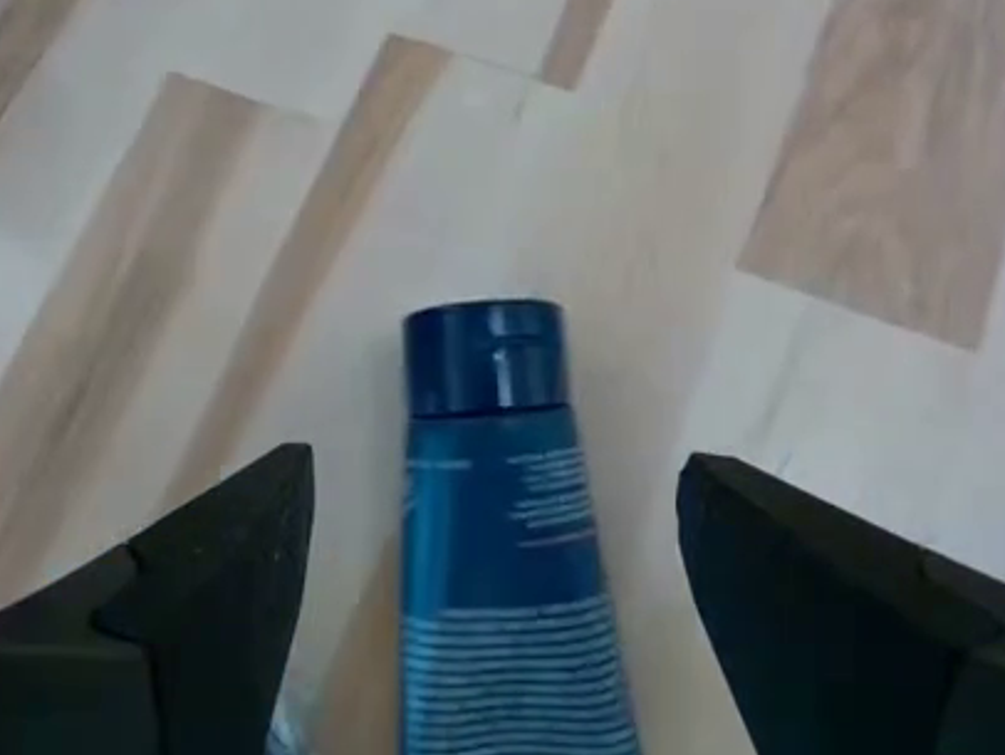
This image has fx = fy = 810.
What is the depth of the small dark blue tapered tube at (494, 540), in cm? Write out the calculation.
Actual size: about 3.1 cm
Endpoints: (404, 540), (597, 540)
Size in the image = 597 - 404 = 193 px
Distance from the camera = focal length * actual size / size in the image = 810 * 3.1 / 193 = 13.0 cm
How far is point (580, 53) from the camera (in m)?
0.17
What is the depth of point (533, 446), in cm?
12.8
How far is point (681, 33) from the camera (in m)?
0.17
